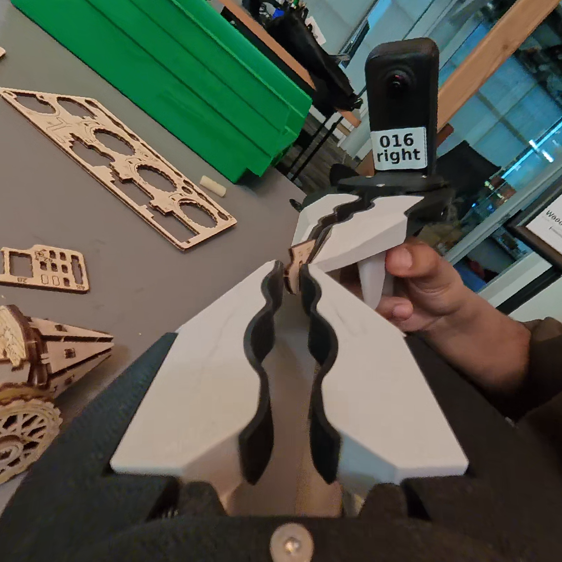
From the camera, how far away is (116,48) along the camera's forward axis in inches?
14.66

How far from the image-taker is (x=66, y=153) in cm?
26.4

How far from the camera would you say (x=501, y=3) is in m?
4.188

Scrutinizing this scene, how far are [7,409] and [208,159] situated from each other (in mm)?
343

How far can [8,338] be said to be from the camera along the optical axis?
0.404 ft

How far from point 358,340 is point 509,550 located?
50 millimetres

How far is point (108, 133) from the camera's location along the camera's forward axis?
0.319 meters

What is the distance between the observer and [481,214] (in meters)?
4.656

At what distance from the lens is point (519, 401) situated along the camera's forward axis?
36.7cm

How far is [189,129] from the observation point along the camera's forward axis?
0.395 metres

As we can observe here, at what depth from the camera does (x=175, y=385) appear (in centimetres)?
8.0

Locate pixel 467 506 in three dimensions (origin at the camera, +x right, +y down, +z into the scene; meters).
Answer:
(0.030, 0.036, 0.055)

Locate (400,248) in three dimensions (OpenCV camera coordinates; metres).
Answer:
(0.072, -0.018, 0.214)

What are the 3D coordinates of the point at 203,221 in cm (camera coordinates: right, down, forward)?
(-6.4, -4.9, 31.7)
